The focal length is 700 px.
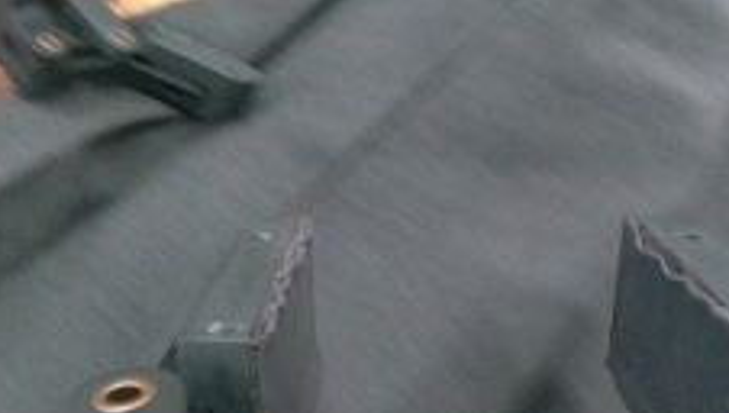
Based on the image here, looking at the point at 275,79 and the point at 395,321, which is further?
the point at 275,79

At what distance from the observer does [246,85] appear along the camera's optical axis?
0.241 metres

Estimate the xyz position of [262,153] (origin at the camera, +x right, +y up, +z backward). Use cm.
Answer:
(-3.3, 1.7, -23.2)

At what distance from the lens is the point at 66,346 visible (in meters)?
0.201

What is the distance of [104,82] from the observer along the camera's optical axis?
0.753 feet

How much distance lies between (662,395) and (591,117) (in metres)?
0.157

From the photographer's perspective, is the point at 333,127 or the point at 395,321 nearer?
the point at 395,321

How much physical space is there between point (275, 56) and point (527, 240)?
0.118 metres

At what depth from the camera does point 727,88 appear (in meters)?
0.240

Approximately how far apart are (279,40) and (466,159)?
90 millimetres

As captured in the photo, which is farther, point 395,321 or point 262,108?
point 262,108

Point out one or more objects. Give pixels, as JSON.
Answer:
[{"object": "cloth", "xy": [624, 50]}]

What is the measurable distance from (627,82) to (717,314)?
0.583ft

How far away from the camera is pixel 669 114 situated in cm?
23.2

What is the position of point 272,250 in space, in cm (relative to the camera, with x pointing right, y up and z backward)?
(-1.2, -0.6, -9.4)

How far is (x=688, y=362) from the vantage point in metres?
0.083

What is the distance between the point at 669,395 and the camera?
8.7cm

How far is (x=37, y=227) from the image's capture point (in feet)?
0.707
